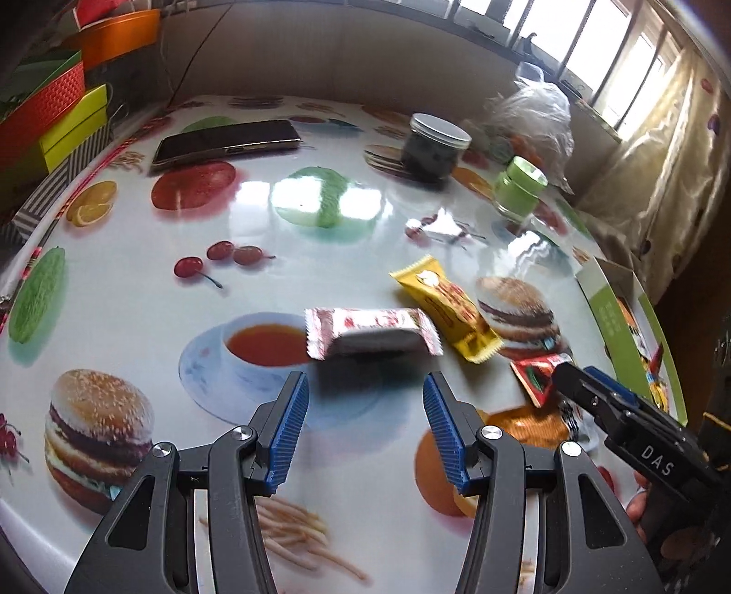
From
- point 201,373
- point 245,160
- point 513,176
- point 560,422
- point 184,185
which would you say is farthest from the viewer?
point 513,176

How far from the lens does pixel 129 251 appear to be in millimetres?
151

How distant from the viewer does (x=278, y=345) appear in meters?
0.146

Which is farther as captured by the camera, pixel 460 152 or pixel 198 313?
pixel 460 152

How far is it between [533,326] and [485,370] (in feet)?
0.244

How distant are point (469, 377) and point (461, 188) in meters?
0.232

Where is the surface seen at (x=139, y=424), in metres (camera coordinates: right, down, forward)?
(-0.116, 0.064, 0.098)

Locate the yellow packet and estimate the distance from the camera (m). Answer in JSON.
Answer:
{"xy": [446, 308], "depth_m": 0.167}

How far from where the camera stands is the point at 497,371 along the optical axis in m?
0.170

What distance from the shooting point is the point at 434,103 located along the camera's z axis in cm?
44.5

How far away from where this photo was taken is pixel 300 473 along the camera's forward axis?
0.111m

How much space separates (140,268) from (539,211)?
465 mm

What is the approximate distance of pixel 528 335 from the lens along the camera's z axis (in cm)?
19.6

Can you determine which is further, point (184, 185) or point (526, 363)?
point (184, 185)

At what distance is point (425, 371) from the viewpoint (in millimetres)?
158

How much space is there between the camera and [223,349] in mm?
136

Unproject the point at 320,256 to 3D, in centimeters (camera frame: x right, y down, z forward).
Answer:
(-3.0, -2.7, 18.9)

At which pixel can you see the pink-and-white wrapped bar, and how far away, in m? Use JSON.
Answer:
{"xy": [372, 331], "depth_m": 0.143}

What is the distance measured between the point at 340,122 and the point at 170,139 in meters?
0.230
